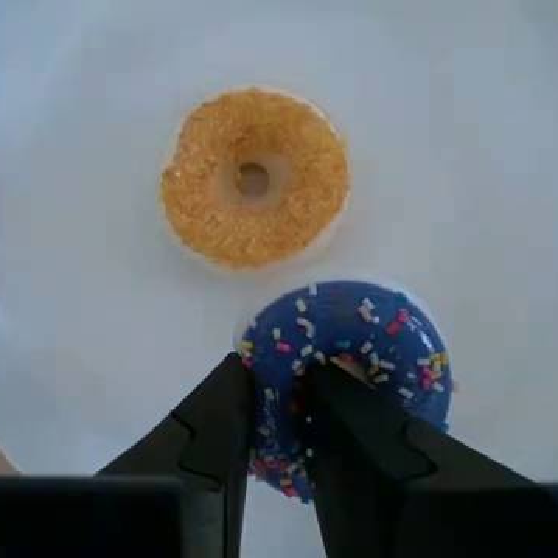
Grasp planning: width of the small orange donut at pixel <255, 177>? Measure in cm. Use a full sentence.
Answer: Edge to edge, the small orange donut at pixel <255, 177> spans 4.1 cm.
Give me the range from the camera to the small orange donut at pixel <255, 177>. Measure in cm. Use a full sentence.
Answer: The range from the camera to the small orange donut at pixel <255, 177> is 12.1 cm.
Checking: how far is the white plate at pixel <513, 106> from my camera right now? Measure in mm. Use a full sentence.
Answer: The distance between the lens and the white plate at pixel <513, 106> is 132 mm.
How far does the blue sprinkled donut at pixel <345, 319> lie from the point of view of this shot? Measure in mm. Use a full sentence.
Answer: The blue sprinkled donut at pixel <345, 319> lies at roughly 90 mm from the camera.
